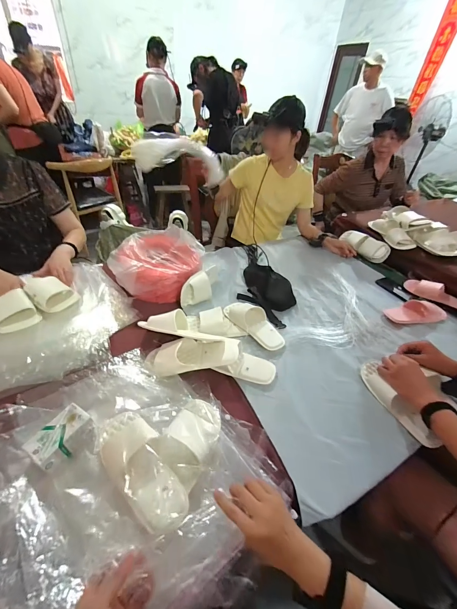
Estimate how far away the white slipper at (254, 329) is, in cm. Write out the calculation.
Edges: (231, 303), (284, 346)
Physical size across the view ≈ 21.3 cm
Size in pixels = √((284 - 231)² + (346 - 303)²) = 68 px
Focal length ≈ 260 px
Depth = focal length × physical size / size in pixels = 260 × 21.3 / 68 = 81.4 cm
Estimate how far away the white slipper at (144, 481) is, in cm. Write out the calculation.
Edges: (114, 419), (171, 530)
Physical size across the view ≈ 22.9 cm
Size in pixels = √((171 - 114)² + (530 - 419)²) = 125 px
Depth = focal length × physical size / size in pixels = 260 × 22.9 / 125 = 47.6 cm
